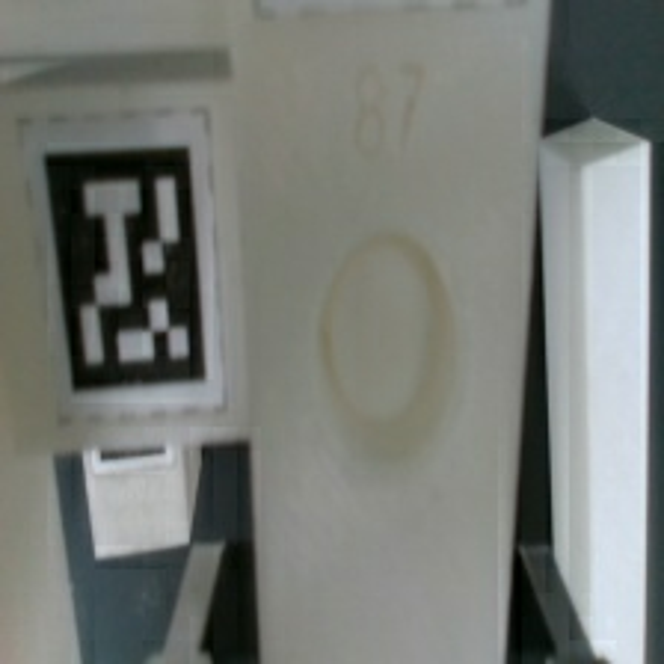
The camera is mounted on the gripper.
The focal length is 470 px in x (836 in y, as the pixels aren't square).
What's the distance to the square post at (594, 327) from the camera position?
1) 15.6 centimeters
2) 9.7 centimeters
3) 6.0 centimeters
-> 1
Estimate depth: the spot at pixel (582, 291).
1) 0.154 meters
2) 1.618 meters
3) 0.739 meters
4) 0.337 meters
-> 1
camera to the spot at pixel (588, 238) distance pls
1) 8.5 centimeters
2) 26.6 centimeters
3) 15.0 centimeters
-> 3
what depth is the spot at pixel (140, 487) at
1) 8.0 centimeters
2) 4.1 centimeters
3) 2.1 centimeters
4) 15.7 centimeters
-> 4
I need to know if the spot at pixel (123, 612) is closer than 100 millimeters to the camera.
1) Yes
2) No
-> 2
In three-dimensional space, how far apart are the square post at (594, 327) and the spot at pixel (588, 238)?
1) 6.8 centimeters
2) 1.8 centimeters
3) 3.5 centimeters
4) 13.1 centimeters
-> 2
